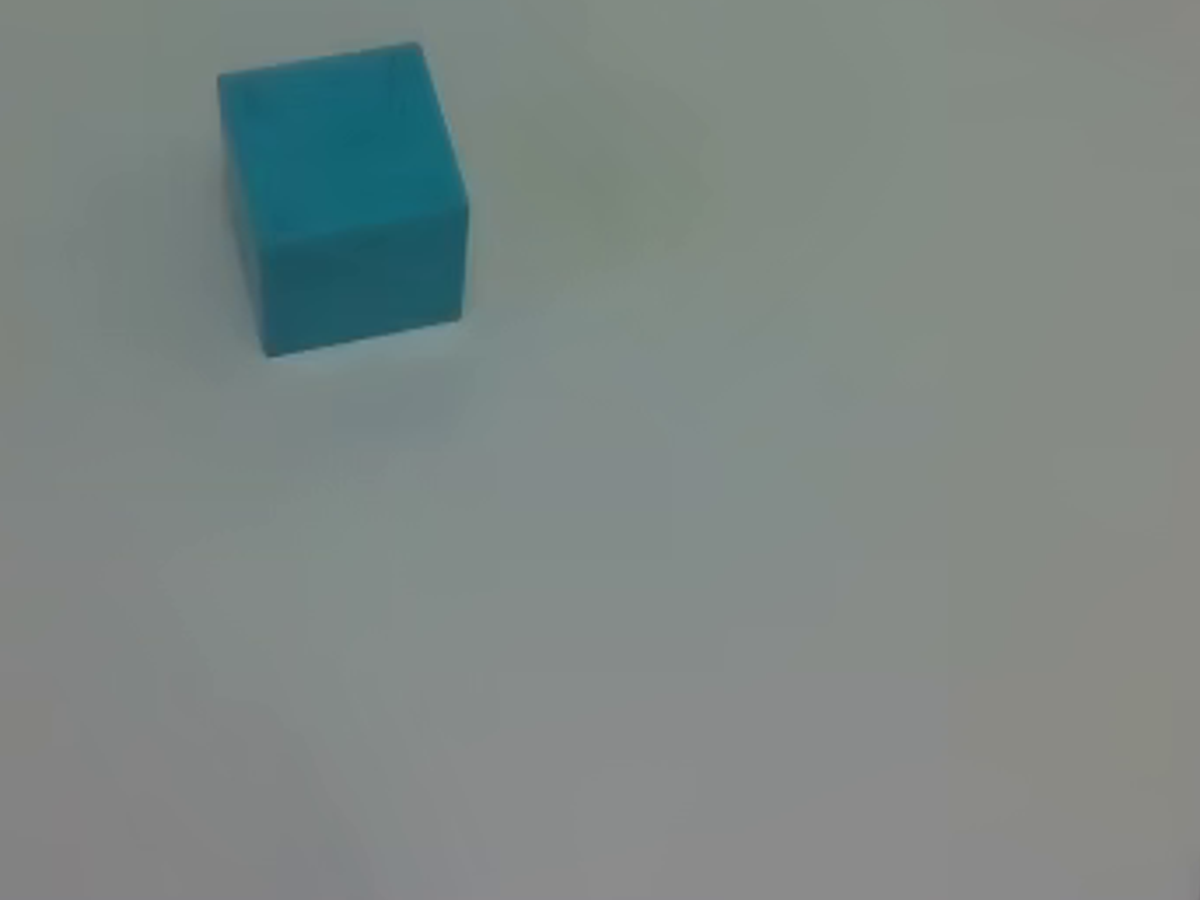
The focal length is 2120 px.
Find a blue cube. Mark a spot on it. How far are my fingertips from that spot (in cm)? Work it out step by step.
Where the fingertips would meet: pixel (577, 699), depth ~ 12.4 cm
Blue cube: pixel (344, 194), depth ~ 37.3 cm
Forward = object depth - fingertip depth = 37.3 - 12.4 = 24.9 cm
Right of the fingertips ~ -3.4 cm
Down from the fingertips ~ -2.8 cm
Distance = sqrt(forward**2 + right**2 + down**2) = sqrt(24.9**2 + (-3.4)**2 + (-2.8)**2) = 25.3 cm
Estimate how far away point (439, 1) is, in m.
0.450
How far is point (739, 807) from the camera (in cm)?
34.7
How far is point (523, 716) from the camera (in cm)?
35.3
